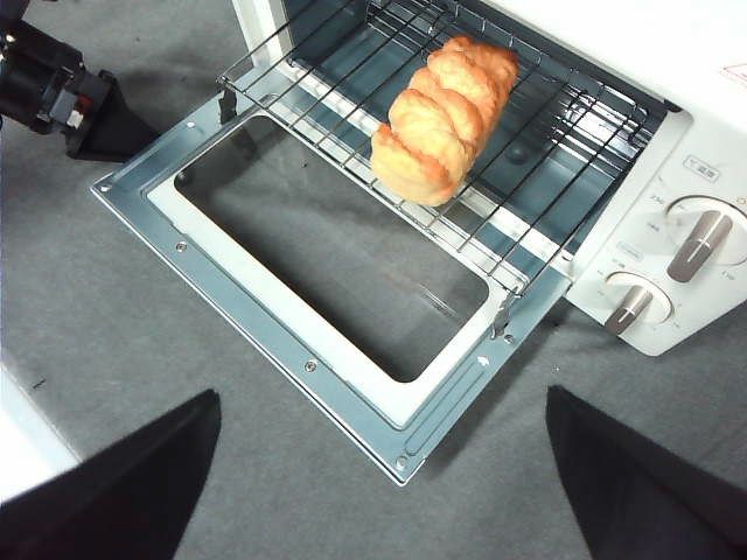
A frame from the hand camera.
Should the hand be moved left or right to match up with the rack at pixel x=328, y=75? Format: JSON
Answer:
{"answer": "left"}
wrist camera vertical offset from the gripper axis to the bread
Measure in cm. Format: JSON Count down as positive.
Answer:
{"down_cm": -5.1}
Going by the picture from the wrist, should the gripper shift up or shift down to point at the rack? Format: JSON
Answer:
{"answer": "up"}
